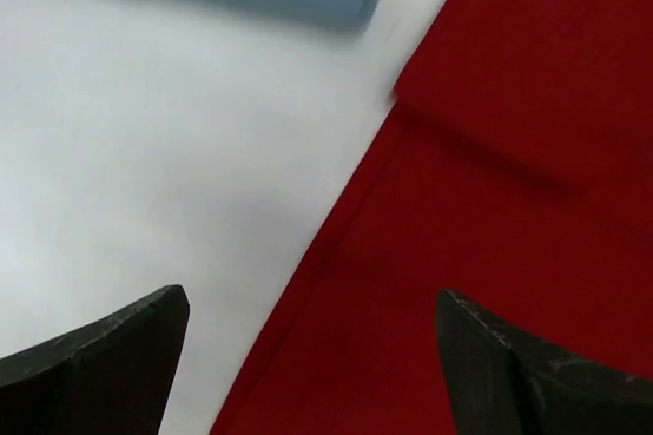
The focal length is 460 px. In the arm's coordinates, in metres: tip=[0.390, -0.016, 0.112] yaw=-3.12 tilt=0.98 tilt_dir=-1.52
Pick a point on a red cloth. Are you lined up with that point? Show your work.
Red cloth: at (531, 179)
Spot straight below the gripper: (326, 294)
Error right in the picture: about 0.107 m
Error up in the picture: about 0.059 m
Picture right, in the arm's axes = (cos(yaw), sin(yaw)) = (cos(-3.12), sin(-3.12)) = (-1.000, -0.022)
Picture up, in the arm's axes = (-sin(yaw), cos(yaw)) = (0.022, -1.000)
Move = error right * picture right + error up * picture up = 0.107 * (-1.000, -0.022) + 0.059 * (0.022, -1.000) = (-0.106, -0.061) m
Target = tip + move = (0.390, -0.016) + (-0.106, -0.061) = (0.284, -0.077) m
Distance to move = sqrt((-0.106)^2 + (-0.061)^2) = 0.122 m
Lined up (within 0.02 m)? 0.122 >= 0.02, so no
